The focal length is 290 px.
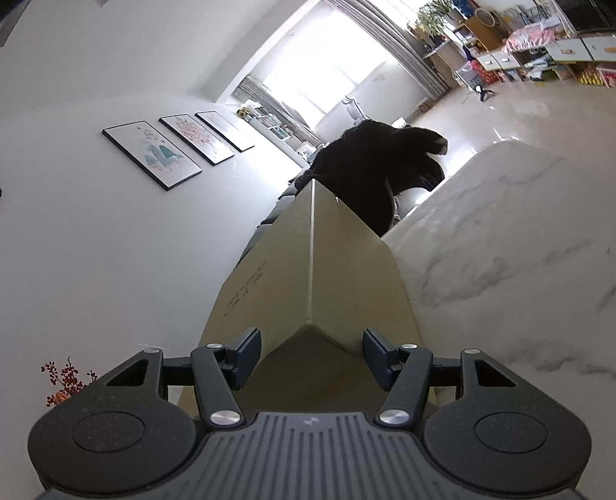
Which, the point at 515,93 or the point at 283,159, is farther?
the point at 283,159

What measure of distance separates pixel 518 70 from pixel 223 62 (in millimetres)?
3562

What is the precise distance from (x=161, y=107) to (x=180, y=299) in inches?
83.55

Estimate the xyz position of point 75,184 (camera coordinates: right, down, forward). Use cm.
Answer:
(-120.7, -42.1, 106.9)

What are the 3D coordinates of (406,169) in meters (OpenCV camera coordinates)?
(0.318, -0.318, 0.878)

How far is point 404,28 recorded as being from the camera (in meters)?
3.303

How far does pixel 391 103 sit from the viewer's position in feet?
13.071

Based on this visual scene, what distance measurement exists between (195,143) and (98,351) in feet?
6.371

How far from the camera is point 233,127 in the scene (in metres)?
3.074

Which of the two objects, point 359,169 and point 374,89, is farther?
point 374,89

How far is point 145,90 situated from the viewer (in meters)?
2.159

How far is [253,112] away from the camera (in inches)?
148.63

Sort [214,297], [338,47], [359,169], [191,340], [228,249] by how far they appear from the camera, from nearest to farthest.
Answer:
[359,169]
[191,340]
[214,297]
[228,249]
[338,47]

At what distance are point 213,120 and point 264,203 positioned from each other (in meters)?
1.330

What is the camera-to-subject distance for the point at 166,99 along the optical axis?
7.725 feet

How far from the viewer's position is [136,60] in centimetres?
166.8

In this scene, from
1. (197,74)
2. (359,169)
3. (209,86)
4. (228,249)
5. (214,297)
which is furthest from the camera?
(209,86)

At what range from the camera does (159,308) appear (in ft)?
3.638

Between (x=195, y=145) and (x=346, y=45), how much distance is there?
3.313m

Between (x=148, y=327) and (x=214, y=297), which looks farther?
(x=214, y=297)

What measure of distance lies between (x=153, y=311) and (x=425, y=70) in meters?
4.789

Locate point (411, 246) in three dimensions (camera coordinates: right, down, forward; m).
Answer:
(0.144, -0.028, 0.391)

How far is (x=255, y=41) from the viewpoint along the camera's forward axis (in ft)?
9.499
